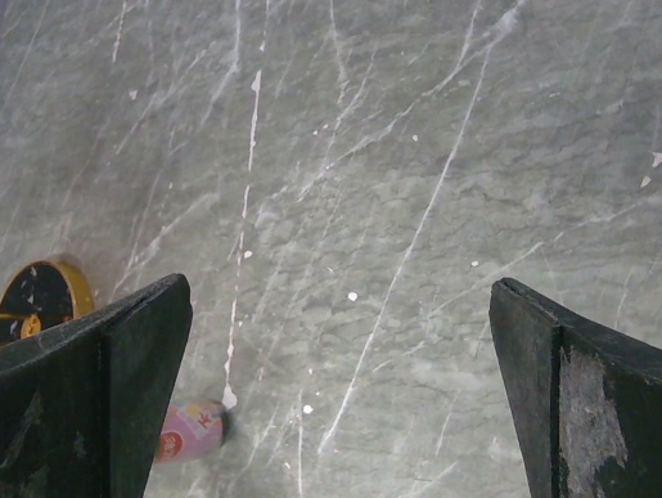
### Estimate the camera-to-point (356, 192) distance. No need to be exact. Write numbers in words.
four hundred four millimetres

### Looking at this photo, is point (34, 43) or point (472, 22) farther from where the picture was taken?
point (34, 43)

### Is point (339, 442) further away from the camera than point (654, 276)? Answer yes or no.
yes

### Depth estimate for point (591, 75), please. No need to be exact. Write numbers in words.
three hundred twenty-three millimetres

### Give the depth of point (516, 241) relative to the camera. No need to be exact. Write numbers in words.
three hundred thirty-five millimetres

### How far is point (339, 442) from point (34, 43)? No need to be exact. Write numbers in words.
six hundred seventy-four millimetres

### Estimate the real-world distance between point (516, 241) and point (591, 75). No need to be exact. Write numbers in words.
one hundred twenty-three millimetres

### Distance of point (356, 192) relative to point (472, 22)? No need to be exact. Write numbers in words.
one hundred fifty-eight millimetres

